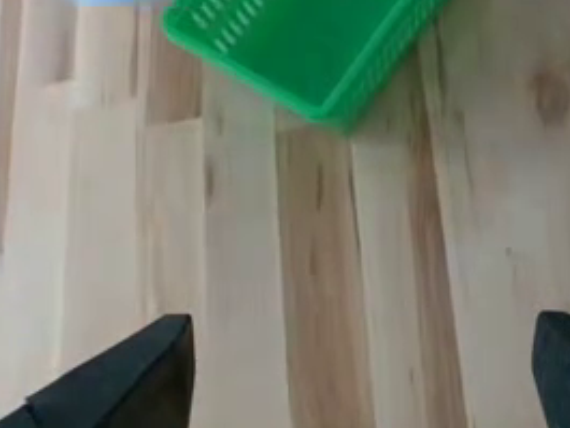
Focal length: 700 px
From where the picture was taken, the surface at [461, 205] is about 360mm away.
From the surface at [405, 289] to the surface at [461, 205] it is 53mm.
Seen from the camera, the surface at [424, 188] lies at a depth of 369mm.
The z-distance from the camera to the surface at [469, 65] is 382mm.
